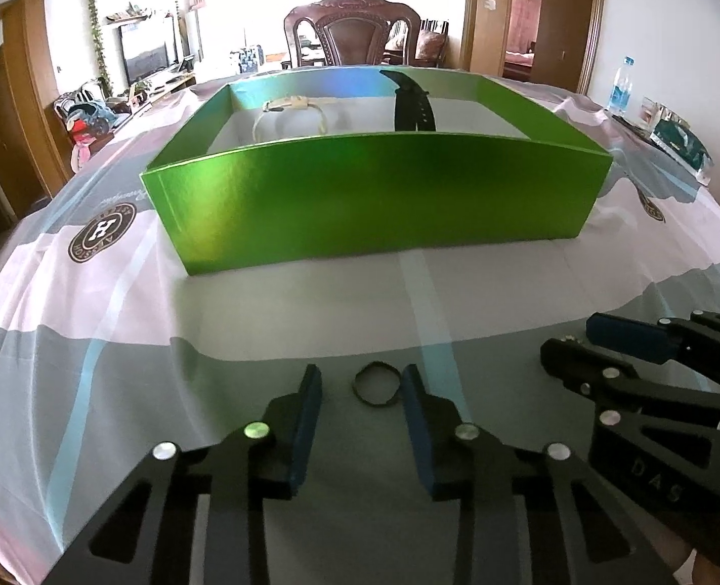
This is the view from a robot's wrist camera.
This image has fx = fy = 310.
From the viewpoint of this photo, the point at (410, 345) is 14cm away.
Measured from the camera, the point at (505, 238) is 19cm away.
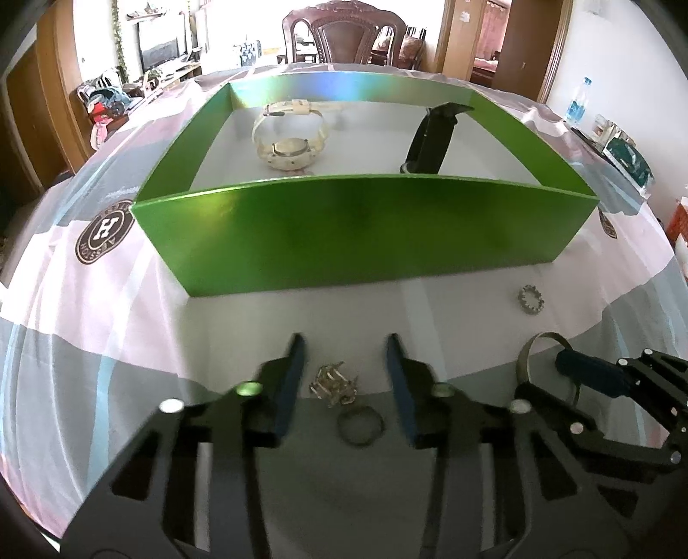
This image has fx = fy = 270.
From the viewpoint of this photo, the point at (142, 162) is 24cm away.
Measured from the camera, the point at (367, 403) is 11cm away.
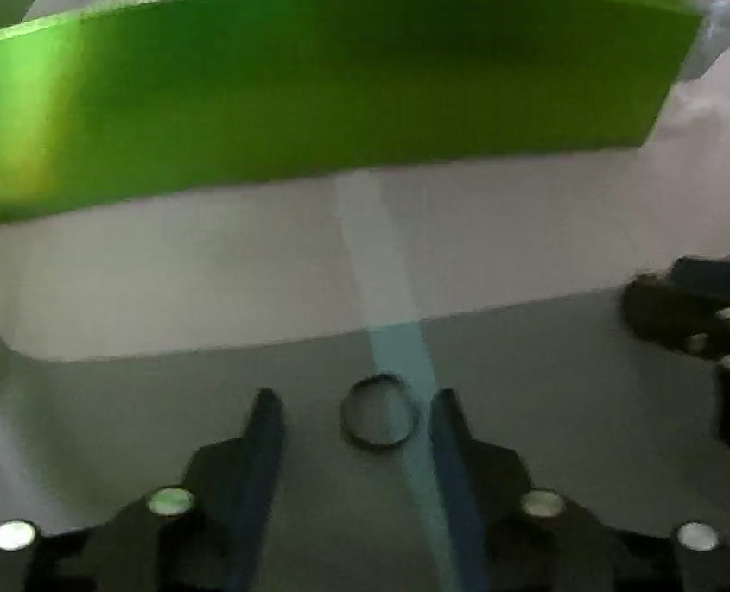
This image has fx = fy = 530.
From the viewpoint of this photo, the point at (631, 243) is 18cm away.
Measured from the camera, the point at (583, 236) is 18cm away.
